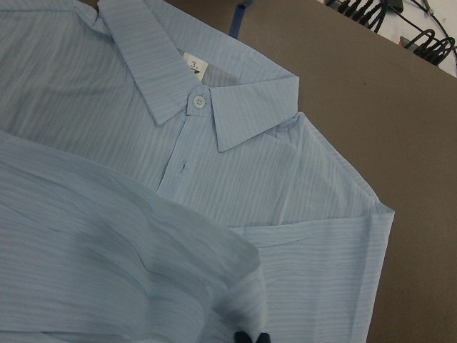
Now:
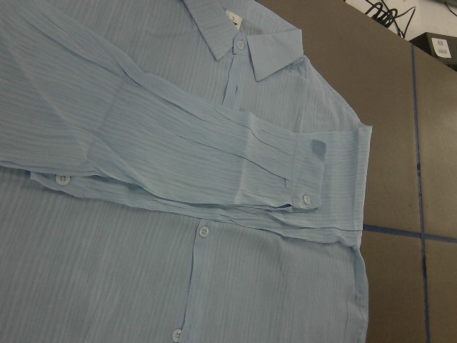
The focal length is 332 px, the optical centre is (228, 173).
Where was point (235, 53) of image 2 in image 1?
[189, 114]
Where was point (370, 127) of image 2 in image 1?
[391, 213]
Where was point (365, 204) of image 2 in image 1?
[372, 324]
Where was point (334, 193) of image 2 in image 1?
[323, 312]
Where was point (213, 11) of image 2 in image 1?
[162, 55]
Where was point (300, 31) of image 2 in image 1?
[297, 78]
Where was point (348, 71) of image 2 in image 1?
[369, 131]
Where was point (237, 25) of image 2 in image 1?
[199, 73]
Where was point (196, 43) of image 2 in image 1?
[128, 102]
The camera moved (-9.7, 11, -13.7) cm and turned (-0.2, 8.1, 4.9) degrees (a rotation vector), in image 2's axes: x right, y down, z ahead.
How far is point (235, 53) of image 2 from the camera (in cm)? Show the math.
Same point in image 1: (189, 114)
Lens distortion: small
Corrected for the turn = (189, 114) rotated by (0.2, -8.1, -4.9) degrees = (135, 117)
Shift in x = 135 - 235 = -100 px
Pixels from centre = 135 - 228 = -93 px
Depth = (focal length * move right - pixels from centre * move ahead) / shift = (332 * (-9.7) - (-93) * (-13.7)) / (-100) = (-3220.4 - 1274.1) / (-100) = -4494.5 / (-100) = 44.9 cm
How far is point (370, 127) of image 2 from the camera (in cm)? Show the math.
Same point in image 1: (391, 213)
Lens distortion: small
Corrected for the turn = (391, 213) rotated by (0.2, -8.1, -4.9) degrees = (339, 198)
Shift in y = 198 - 127 = 71 px
Pixels from centre = 198 - 173 = 25 px
Depth = (focal length * move down - pixels from centre * move ahead) / shift = (332 * 11 - 25 * (-13.7)) / 71 = (3652 - (-342.5)) / 71 = 3994.5 / 71 = 56.3 cm
